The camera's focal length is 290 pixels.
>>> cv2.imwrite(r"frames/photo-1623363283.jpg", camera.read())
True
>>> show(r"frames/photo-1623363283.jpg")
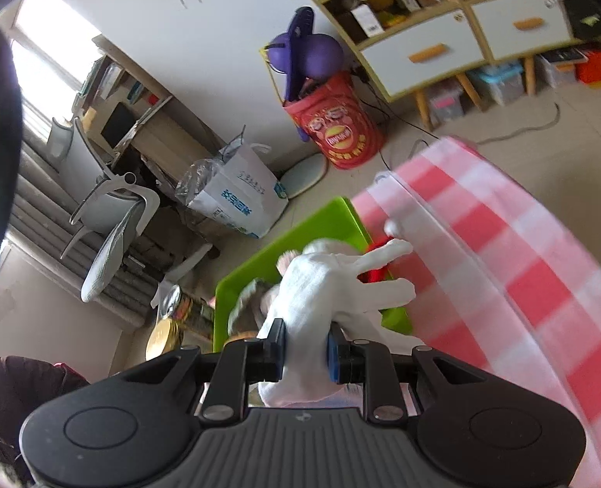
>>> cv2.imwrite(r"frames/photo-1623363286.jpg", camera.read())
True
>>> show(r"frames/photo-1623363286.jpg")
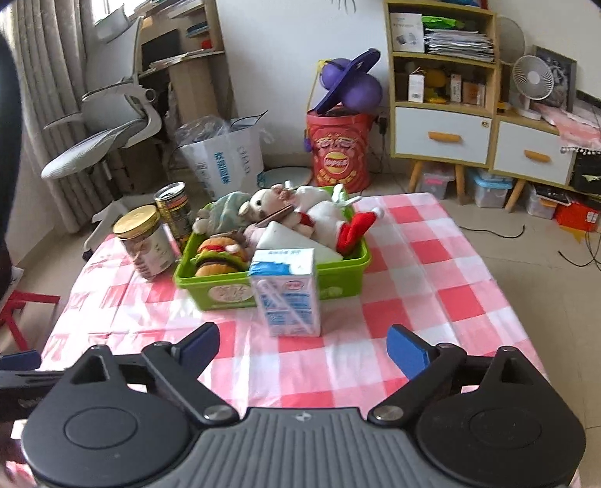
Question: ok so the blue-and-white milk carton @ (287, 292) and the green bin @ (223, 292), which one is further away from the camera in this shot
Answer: green bin

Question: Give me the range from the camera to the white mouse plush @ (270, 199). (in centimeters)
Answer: 42.8

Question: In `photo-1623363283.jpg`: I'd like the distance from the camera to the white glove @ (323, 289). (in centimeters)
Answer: 12.4

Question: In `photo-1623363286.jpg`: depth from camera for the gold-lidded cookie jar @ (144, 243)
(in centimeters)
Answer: 41.5

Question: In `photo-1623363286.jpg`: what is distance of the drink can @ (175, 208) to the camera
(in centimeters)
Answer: 42.5

